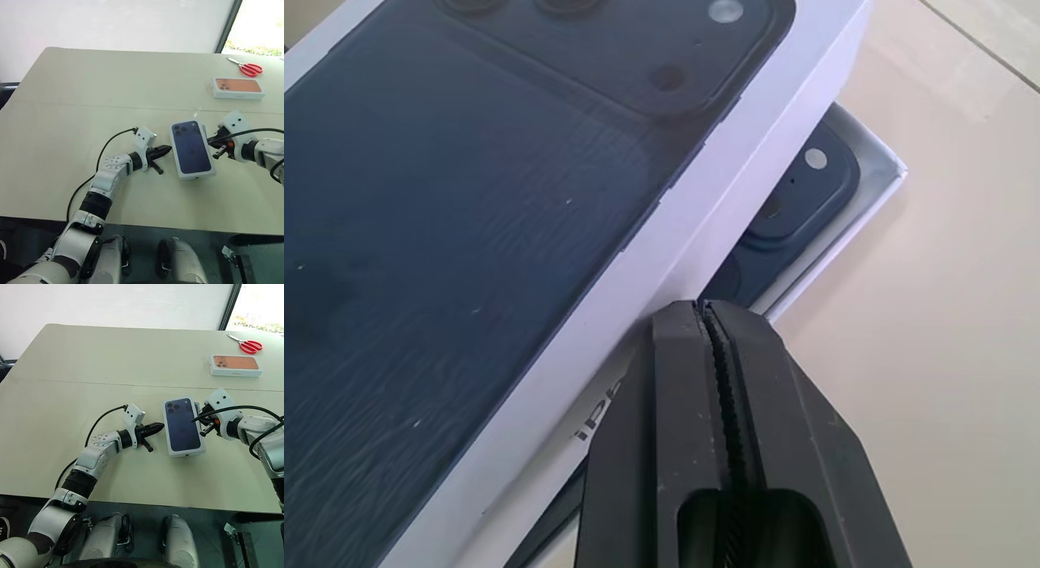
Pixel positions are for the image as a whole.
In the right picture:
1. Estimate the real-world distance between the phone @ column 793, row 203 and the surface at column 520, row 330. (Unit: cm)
9.7 cm
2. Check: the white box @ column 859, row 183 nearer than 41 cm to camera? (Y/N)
Y
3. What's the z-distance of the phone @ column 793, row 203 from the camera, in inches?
6.2 in
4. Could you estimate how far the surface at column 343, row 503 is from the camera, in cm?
7.5 cm
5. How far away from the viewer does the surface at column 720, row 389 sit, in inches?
2.8 in
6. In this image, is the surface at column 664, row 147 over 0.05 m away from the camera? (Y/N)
Y
